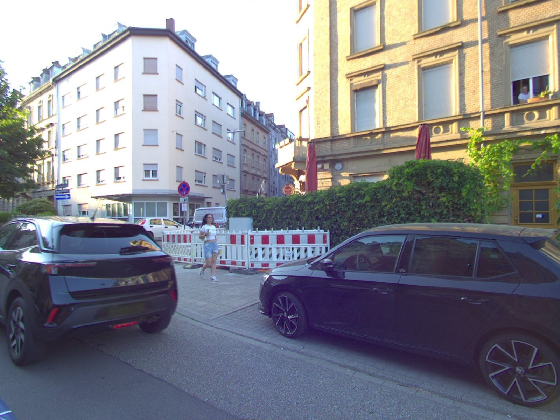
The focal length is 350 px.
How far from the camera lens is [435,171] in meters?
7.64

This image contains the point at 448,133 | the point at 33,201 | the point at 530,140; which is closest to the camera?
the point at 530,140

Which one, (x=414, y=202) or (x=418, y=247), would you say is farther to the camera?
(x=414, y=202)

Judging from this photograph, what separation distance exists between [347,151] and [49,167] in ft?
120

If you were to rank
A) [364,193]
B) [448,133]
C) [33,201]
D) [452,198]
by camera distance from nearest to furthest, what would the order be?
[452,198], [364,193], [448,133], [33,201]

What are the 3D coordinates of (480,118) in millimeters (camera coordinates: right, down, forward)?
(7346, -3285, 13483)

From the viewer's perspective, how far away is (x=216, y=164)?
36851mm

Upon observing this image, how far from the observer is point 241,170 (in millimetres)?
43529

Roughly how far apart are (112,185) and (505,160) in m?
27.9

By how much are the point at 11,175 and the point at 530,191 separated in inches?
950

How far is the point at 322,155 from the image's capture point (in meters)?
17.0

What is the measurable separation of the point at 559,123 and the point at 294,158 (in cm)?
976

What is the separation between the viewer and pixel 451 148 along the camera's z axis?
1401cm

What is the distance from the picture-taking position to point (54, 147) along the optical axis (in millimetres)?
36514

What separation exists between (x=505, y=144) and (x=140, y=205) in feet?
80.0

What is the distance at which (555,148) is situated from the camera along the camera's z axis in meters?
12.2

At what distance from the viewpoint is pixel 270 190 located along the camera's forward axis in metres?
55.6

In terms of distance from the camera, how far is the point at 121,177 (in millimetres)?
28625

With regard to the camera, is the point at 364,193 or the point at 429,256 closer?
the point at 429,256

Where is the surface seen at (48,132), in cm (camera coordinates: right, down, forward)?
(-2655, -866, 3807)

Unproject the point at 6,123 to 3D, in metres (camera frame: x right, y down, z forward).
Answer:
(-17.04, -5.27, 20.44)

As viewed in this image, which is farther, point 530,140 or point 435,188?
point 530,140

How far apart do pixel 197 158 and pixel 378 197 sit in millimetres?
26717
